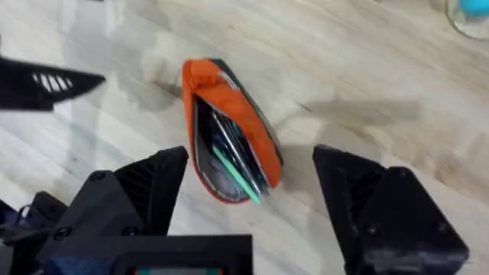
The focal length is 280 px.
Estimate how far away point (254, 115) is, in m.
0.40
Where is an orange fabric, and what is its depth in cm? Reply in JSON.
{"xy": [204, 85], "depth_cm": 37.9}
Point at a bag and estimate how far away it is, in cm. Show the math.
Location: (237, 157)
Edge pixels: (221, 61), (243, 201)
Size in pixels = √((243 − 221)² + (201 − 61)²) = 142 px
True size ≈ 22.4 cm
Depth = focal length × true size ÷ size in pixels = 280 × 22.4 ÷ 142 = 44.2 cm
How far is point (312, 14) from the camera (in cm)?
43.5
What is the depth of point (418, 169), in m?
0.42
